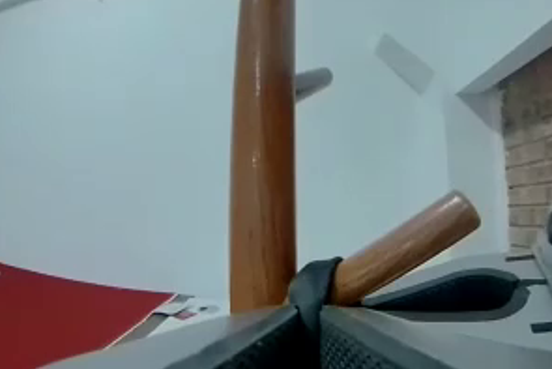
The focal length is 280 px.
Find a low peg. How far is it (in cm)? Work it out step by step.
Pixel: (403, 248)
Edges: (389, 232), (413, 271)
Size in the image = √((413 − 389)² + (271 − 232)²) = 46 px
Actual size ≈ 1.9 cm
Depth = focal length × actual size ÷ size in the image = 280 × 1.9 ÷ 46 = 11.6 cm
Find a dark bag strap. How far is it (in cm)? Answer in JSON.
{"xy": [313, 300], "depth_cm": 10.7}
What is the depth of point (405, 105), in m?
0.89
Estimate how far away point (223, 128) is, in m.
0.87
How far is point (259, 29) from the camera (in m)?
0.12
